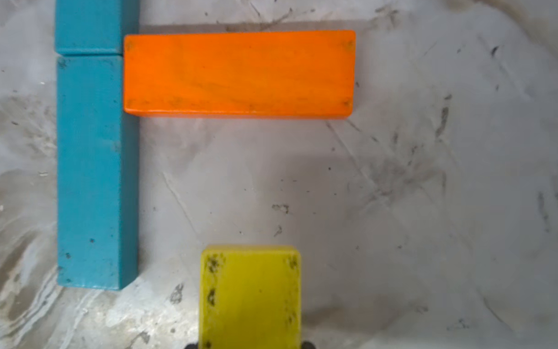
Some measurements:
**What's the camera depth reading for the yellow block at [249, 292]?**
81 mm

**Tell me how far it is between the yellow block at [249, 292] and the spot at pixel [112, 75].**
96 mm

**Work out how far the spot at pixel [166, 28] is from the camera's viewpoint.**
131 mm

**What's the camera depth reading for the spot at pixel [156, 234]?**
133 mm

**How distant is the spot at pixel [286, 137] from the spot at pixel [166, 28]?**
69 mm

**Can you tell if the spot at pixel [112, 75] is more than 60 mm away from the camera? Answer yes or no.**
yes

